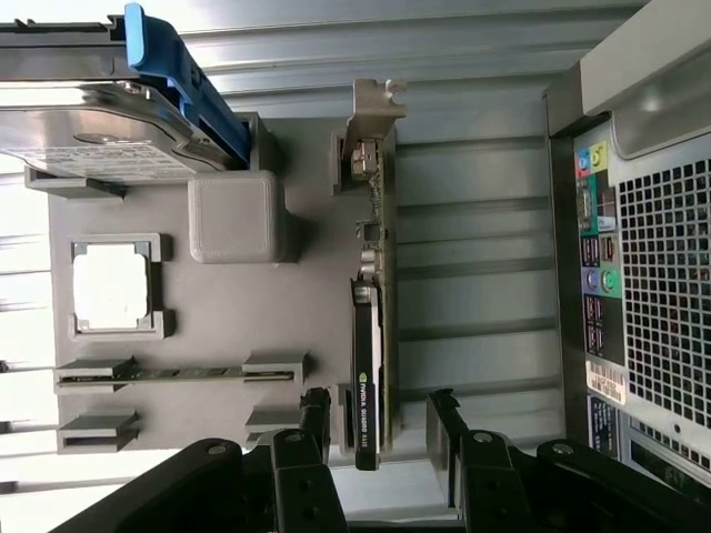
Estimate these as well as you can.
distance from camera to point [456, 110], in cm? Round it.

28 cm

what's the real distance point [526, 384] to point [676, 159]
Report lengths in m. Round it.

0.16 m

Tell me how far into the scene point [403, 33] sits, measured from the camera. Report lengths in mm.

277 mm

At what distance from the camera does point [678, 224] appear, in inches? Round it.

7 in

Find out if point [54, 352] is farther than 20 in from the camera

No

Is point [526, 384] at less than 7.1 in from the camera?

No

